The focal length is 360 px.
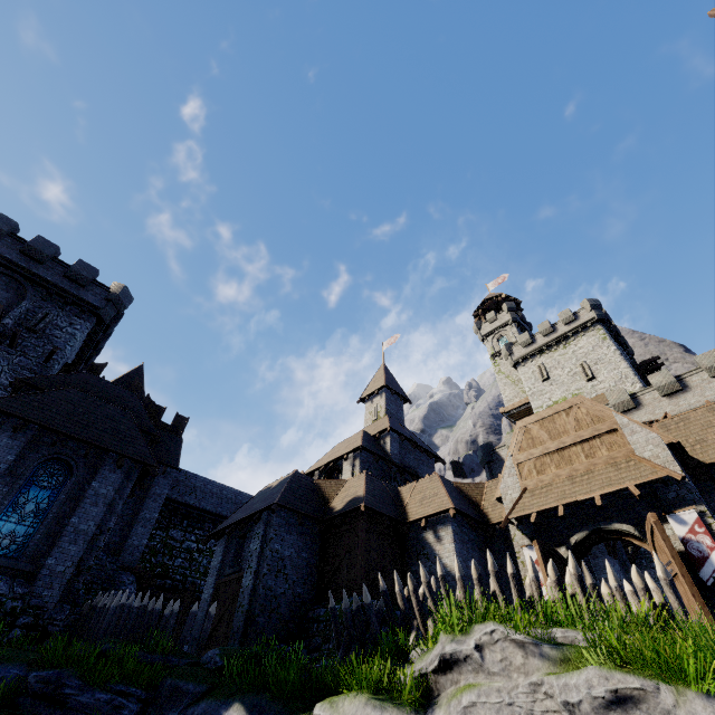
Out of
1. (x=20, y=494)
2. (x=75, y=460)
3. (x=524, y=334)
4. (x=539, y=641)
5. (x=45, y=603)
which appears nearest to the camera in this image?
(x=539, y=641)

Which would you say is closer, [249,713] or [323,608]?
[249,713]

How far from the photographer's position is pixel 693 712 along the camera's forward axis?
4676 mm

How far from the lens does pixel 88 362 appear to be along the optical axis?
3059 centimetres

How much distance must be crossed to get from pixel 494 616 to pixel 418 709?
7.28 ft

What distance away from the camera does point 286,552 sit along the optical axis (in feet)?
55.7

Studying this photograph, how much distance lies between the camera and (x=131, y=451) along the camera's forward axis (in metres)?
16.9

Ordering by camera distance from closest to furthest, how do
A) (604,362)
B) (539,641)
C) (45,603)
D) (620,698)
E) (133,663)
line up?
(620,698)
(539,641)
(133,663)
(45,603)
(604,362)

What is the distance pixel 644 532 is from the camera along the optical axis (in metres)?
11.9

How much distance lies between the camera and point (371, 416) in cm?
3656

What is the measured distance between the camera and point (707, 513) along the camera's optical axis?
35.9 feet

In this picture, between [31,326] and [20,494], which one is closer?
[20,494]

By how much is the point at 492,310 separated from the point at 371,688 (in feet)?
189

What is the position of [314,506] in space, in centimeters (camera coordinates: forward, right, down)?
(1939, -233, 809)

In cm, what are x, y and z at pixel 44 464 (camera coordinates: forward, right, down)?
(1500, -1315, 448)

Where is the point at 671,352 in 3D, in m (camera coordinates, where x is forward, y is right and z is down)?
(74.56, 65.59, -1.05)

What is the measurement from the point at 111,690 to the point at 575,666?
433 inches

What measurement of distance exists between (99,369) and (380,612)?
76.7 feet

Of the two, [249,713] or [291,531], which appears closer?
[249,713]

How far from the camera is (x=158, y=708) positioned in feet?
30.2

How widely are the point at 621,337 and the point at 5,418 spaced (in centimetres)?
5456

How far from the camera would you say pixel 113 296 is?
25781mm

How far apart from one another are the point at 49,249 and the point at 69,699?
2590 centimetres
